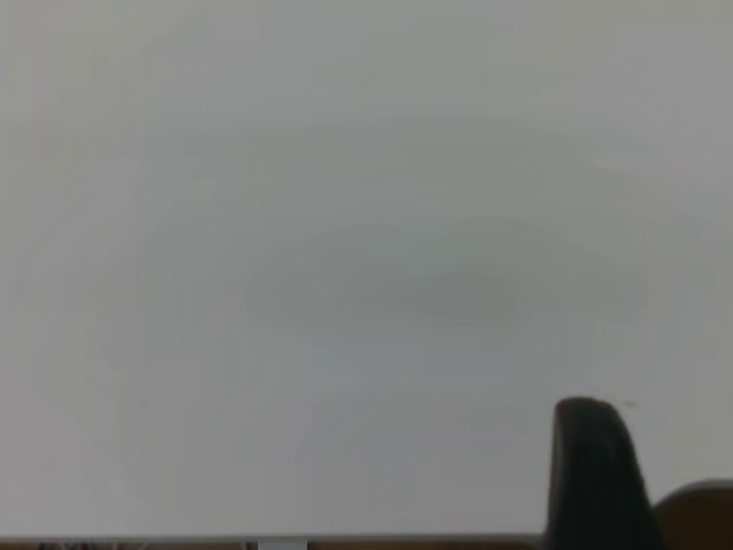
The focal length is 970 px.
Query: Is point (235, 420) nearer to the camera than point (38, 146), or the other way round?
(A) point (235, 420)
(B) point (38, 146)
Result: A
Query: From the camera's point of view, is point (0, 534) more than 0.19 m away?
(A) Yes
(B) No
Result: A
Query: Find the depth of point (181, 76).
(A) 0.562 m
(B) 1.183 m
Result: A
